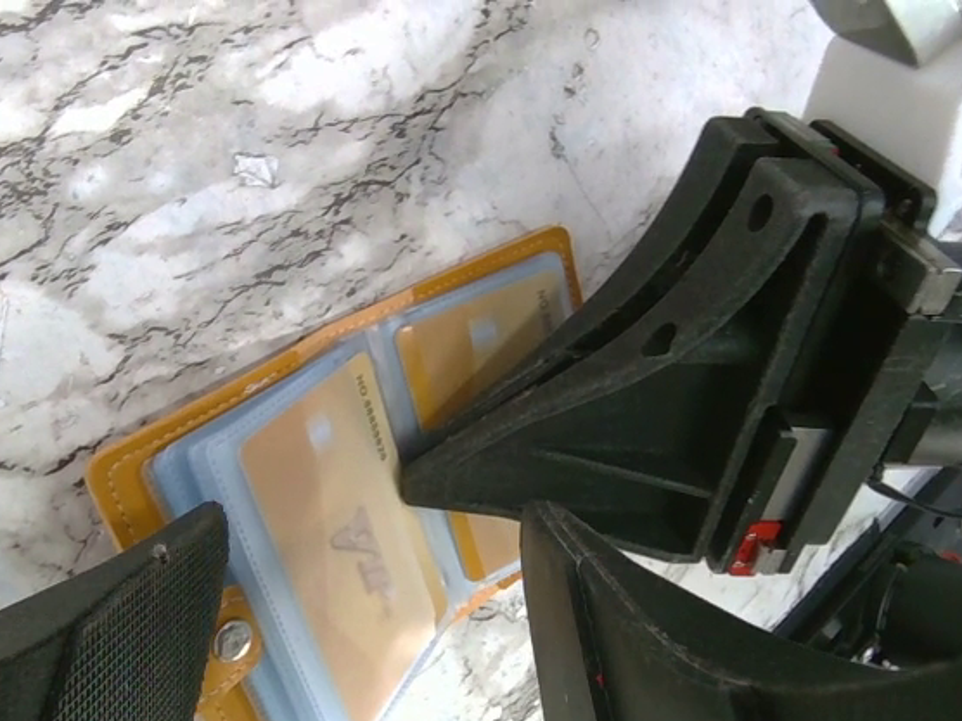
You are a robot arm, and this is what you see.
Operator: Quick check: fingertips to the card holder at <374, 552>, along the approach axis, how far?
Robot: The card holder at <374, 552> is 1.7 cm ahead.
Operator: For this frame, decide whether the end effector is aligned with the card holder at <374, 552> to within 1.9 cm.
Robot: No
